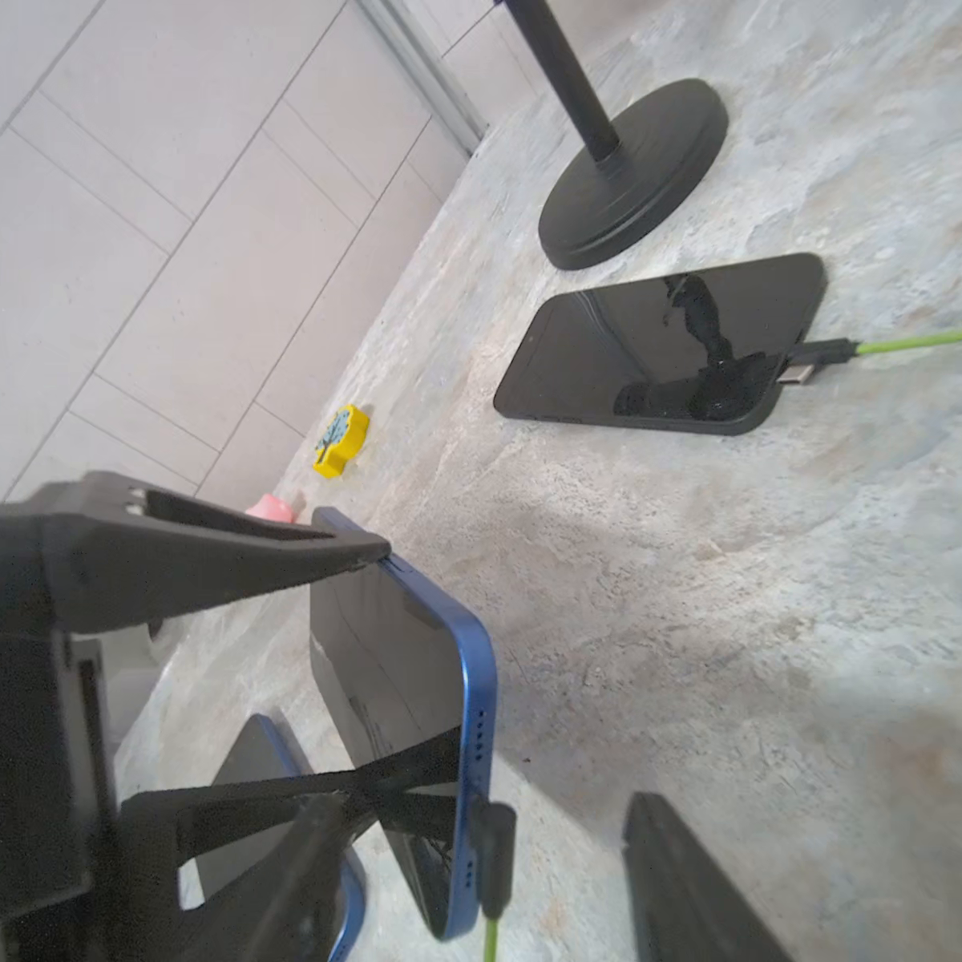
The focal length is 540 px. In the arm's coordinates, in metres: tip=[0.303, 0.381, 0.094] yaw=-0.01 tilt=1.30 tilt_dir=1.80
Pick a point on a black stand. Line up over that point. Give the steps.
Black stand: at (642, 165)
Where the gripper would land: (684, 892)
Gap right in the picture ≈ 0.069 m (measured parallel to the ground, though from here the point appears left of the landing spot)
Gap up in the picture ≈ 0.296 m
Picture right, in the arm's axes = (cos(yaw), sin(yaw)) = (cos(-0.01), sin(-0.01)) = (1.000, -0.010)
Picture up, in the arm's axes = (-sin(yaw), cos(yaw)) = (0.010, 1.000)
Move = gap right × picture right + gap up × picture up = 0.069 × (1.000, -0.010) + 0.296 × (0.010, 1.000) = (0.072, 0.295) m
Goal = tip + move = (0.303, 0.381) + (0.072, 0.295) = (0.375, 0.676) m
Length of the move = √(0.072² + 0.295²) = 0.304 m
Lined up before moving (within 0.02 m)? 0.304 ≥ 0.02, so no
